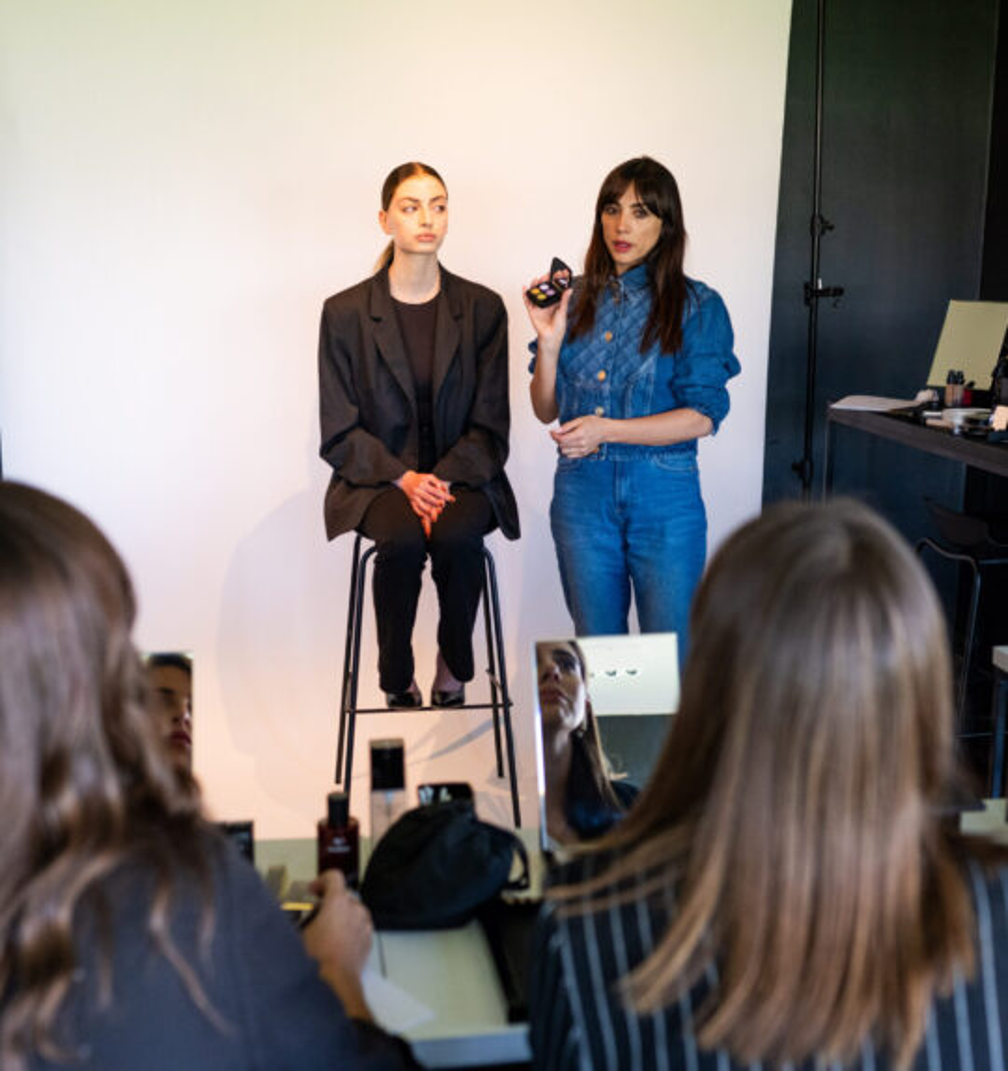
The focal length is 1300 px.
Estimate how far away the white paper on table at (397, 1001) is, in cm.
145.6
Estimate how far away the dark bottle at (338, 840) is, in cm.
173.5
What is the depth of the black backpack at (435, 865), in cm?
165.4
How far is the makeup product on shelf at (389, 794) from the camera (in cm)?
186.0
